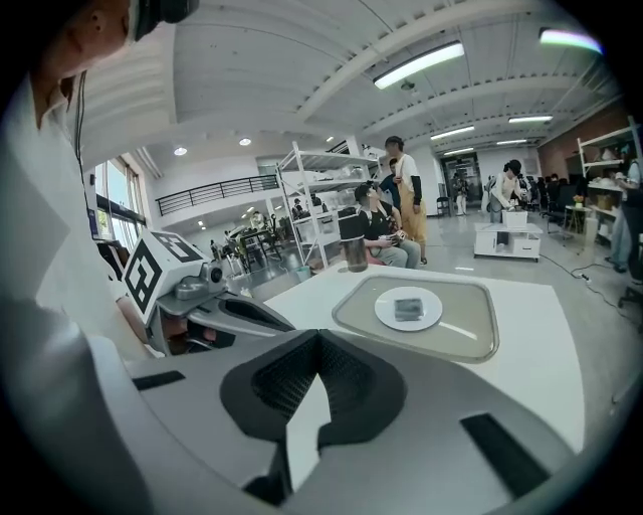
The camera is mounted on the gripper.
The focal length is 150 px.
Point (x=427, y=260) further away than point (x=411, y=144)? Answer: no
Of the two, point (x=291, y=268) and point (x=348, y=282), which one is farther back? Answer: point (x=291, y=268)
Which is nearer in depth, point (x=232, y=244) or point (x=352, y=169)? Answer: point (x=352, y=169)
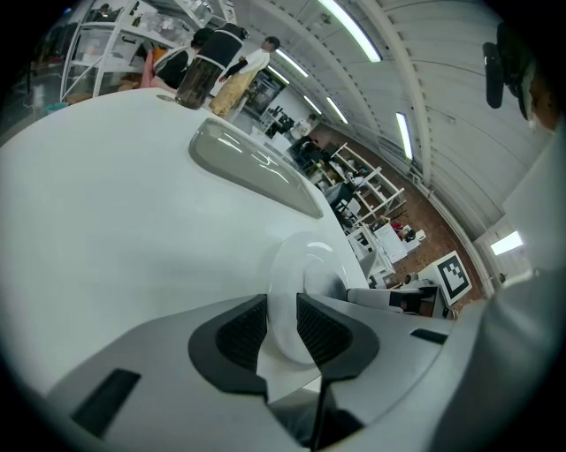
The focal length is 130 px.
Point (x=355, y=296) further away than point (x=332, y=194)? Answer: no
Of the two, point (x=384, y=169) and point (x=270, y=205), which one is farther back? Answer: point (x=384, y=169)
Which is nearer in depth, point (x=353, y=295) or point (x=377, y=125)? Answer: point (x=353, y=295)
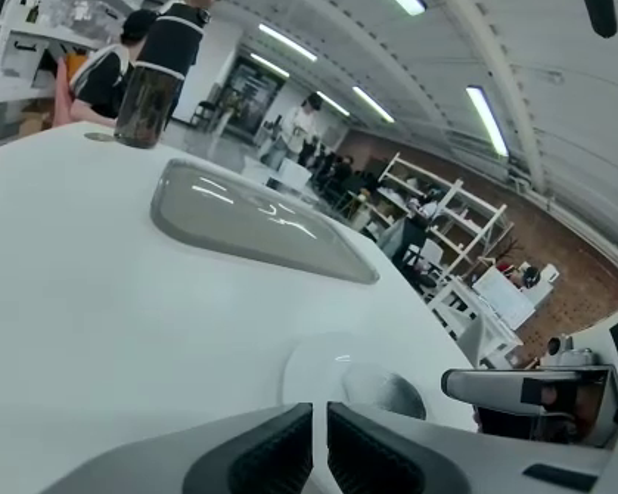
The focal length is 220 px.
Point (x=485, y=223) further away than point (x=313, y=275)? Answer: yes
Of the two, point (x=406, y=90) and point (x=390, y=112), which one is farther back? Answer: point (x=390, y=112)
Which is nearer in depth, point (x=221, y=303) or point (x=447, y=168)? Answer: point (x=221, y=303)
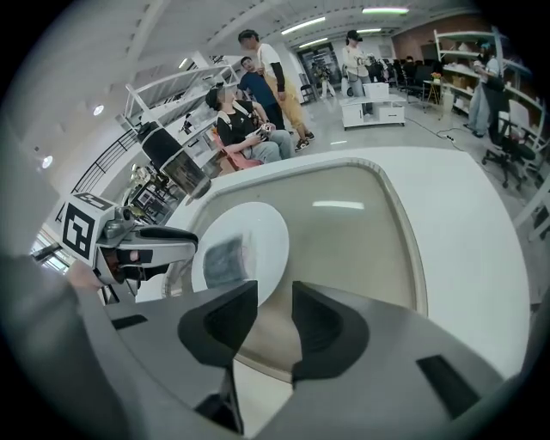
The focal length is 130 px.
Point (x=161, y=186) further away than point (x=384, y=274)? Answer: yes
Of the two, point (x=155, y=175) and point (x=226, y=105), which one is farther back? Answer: point (x=155, y=175)
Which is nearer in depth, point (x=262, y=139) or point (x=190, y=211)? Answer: point (x=190, y=211)
